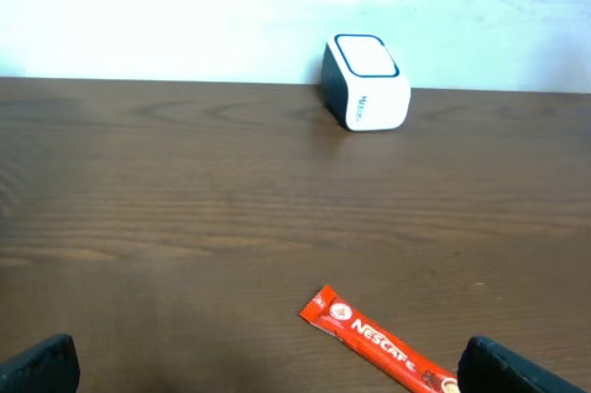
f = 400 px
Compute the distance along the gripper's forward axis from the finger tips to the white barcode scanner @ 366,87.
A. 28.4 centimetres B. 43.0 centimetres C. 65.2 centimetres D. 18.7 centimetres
B
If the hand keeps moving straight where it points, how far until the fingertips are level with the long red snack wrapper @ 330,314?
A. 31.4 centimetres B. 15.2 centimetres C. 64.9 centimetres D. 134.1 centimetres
B
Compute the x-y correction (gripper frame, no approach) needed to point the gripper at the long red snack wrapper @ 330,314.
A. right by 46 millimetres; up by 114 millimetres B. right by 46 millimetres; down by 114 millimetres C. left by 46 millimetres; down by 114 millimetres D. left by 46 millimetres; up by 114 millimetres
B
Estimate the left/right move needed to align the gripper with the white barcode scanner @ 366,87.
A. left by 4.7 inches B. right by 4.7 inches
B
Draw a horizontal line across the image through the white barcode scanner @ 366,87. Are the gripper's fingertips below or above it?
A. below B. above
A
